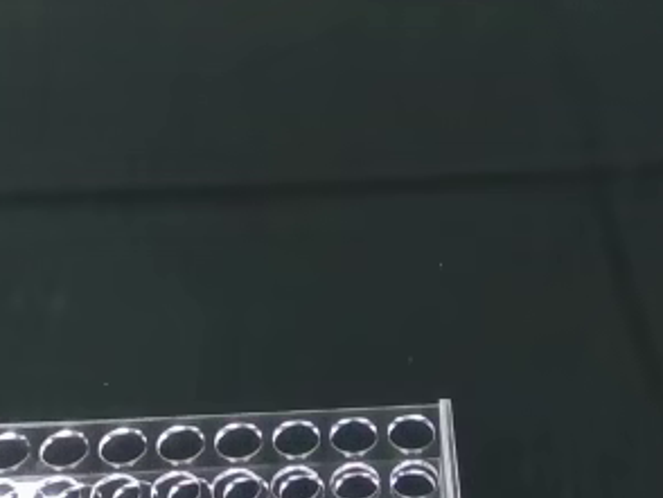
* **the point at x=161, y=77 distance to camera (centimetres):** 91
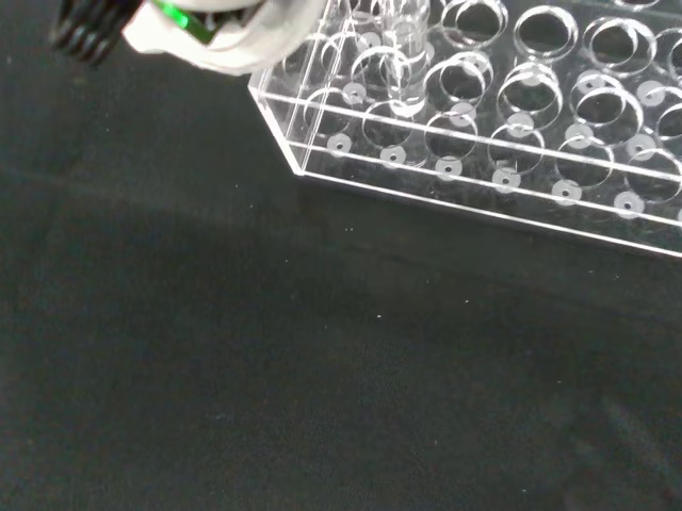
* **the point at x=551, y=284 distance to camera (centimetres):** 26
